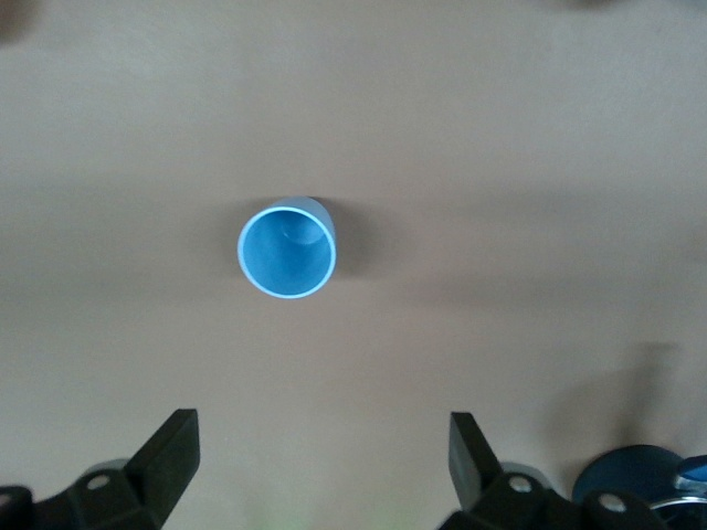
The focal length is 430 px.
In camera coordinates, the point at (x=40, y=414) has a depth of 540 mm.
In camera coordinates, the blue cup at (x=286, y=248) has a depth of 438 mm.
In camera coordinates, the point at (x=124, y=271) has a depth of 469 mm.
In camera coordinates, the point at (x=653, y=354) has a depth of 495 mm.
